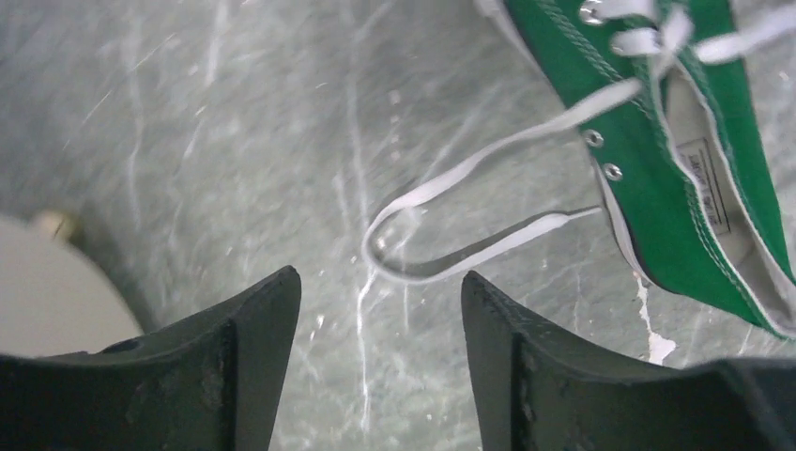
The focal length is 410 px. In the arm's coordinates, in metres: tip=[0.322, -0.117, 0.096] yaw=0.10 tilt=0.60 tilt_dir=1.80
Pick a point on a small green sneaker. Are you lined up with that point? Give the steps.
Small green sneaker: pixel (636, 58)
Spot straight below the gripper: (400, 213)
Error right in the picture ≈ 0.092 m
Error up in the picture ≈ 0.078 m
Picture right, in the arm's axes = (cos(yaw), sin(yaw)) = (cos(0.10), sin(0.10)) = (0.995, 0.100)
Picture up, in the arm's axes = (-sin(yaw), cos(yaw)) = (-0.100, 0.995)
Move = error right · picture right + error up · picture up = 0.092 · (0.995, 0.100) + 0.078 · (-0.100, 0.995) = (0.084, 0.087) m
Goal = tip + move = (0.322, -0.117) + (0.084, 0.087) = (0.406, -0.030) m
Distance to move = √(0.084² + 0.087²) = 0.121 m
Lined up (within 0.02 m)? 0.121 ≥ 0.02, so no
